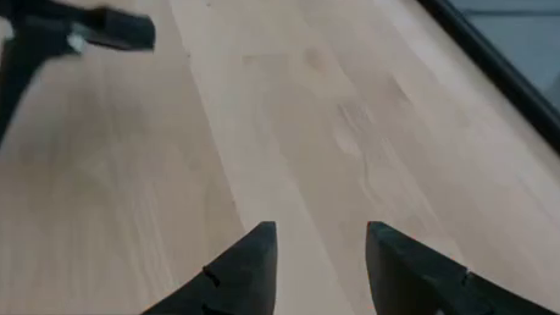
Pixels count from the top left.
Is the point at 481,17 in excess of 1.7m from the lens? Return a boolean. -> True
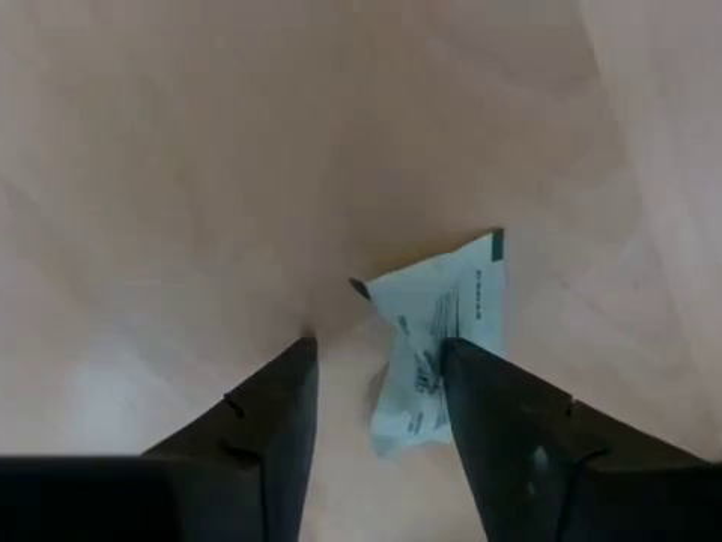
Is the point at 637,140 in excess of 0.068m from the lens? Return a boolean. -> True
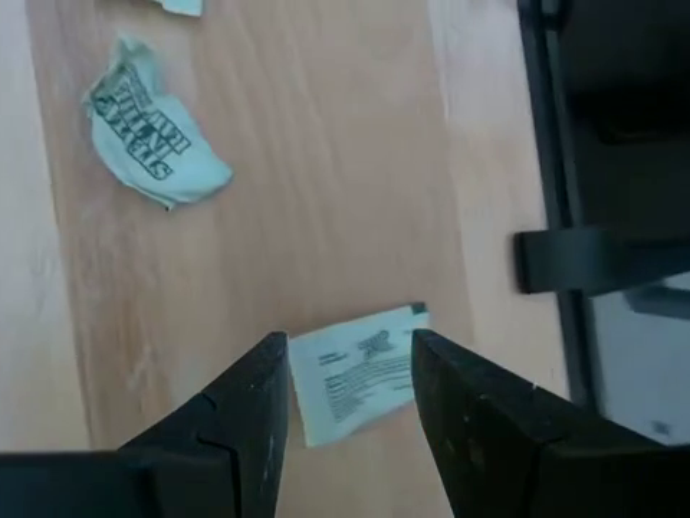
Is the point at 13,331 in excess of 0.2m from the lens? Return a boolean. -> False
